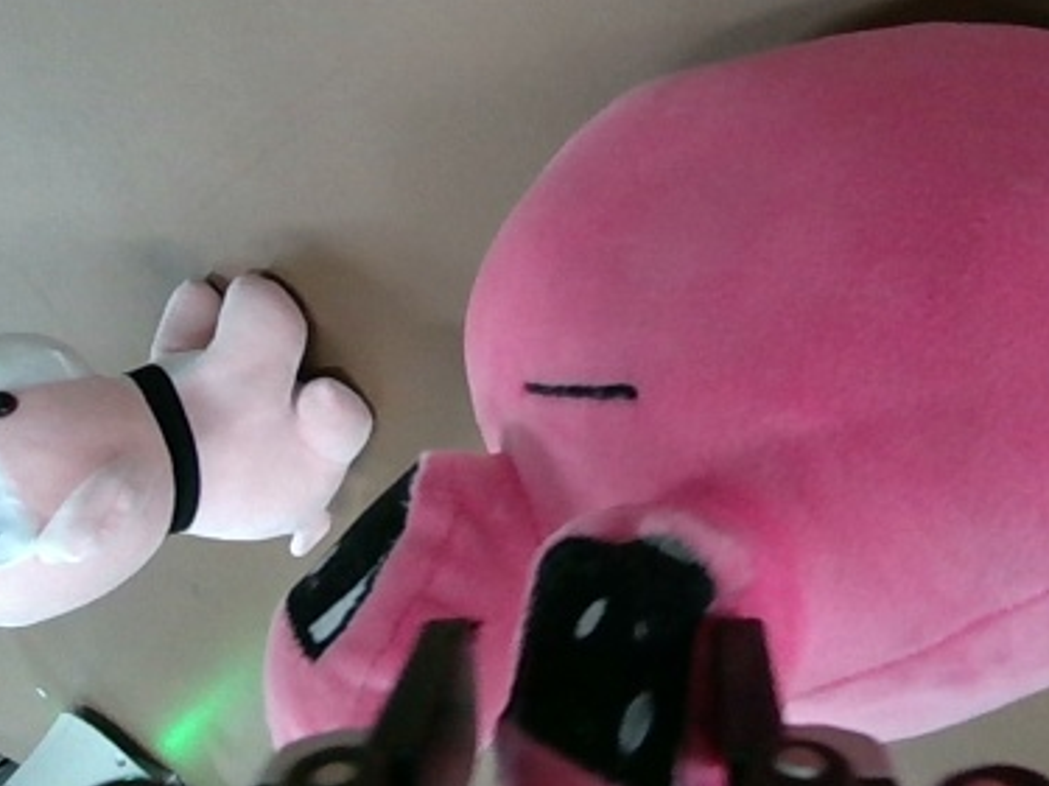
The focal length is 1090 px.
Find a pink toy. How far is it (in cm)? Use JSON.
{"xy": [913, 348], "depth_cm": 17.7}
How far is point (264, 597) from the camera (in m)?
0.689
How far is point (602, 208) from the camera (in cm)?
20.3
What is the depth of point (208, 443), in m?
0.446
